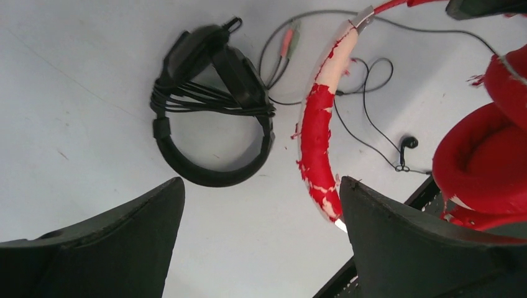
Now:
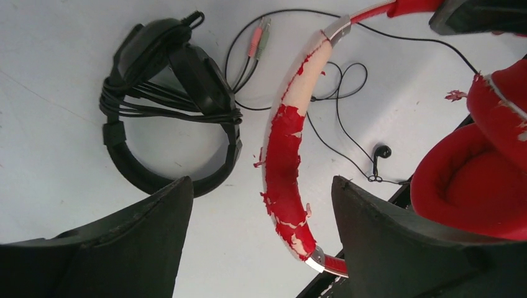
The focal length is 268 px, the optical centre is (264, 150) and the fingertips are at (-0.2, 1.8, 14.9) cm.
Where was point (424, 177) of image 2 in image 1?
[444, 152]
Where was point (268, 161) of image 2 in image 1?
[303, 132]
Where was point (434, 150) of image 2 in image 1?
[455, 128]
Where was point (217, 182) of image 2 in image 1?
[252, 171]
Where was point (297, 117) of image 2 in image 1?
[328, 94]
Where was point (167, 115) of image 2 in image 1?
[209, 109]
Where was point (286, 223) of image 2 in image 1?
[318, 187]
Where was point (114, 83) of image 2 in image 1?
[163, 83]
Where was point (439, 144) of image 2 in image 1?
[459, 123]
